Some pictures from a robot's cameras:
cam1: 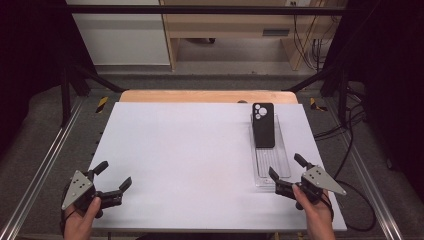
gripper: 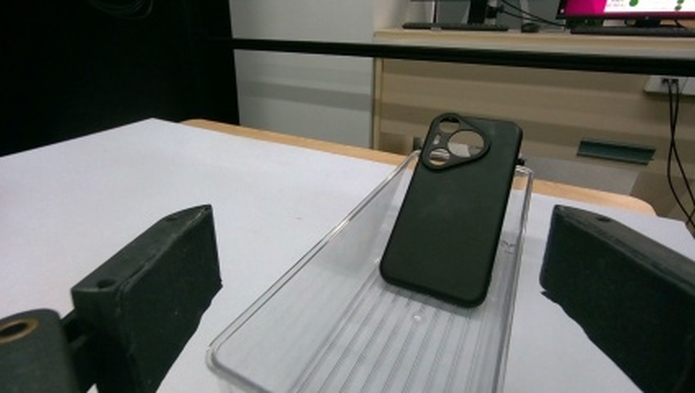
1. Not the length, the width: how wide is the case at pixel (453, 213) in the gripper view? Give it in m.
~0.074 meters
